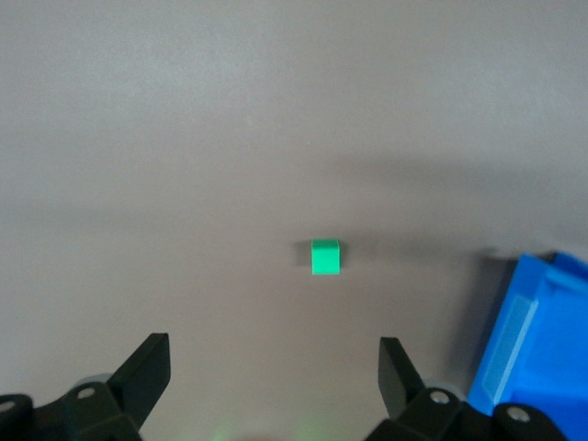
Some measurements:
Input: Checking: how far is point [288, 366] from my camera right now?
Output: 532mm
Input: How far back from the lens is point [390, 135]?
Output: 430mm
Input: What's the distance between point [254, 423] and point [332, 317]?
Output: 229mm
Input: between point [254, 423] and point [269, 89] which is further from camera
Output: point [254, 423]
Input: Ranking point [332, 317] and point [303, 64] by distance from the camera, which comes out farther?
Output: point [332, 317]
